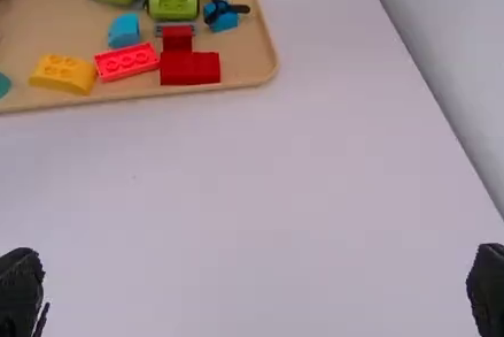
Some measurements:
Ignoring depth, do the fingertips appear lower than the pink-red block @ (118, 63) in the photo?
Yes.
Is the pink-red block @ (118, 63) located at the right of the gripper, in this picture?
No
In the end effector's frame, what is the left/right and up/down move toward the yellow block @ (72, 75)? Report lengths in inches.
To center the yellow block @ (72, 75) on the tool axis, the gripper moves 7.4 in left and 3.8 in down.
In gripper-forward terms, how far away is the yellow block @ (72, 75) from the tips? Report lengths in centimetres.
Approx. 35.1 cm.
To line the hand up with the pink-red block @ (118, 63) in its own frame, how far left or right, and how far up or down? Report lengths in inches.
The gripper should go 5.9 in left and 3.8 in down.
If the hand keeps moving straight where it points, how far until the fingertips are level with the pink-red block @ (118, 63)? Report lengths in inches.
Approximately 15.0 in.
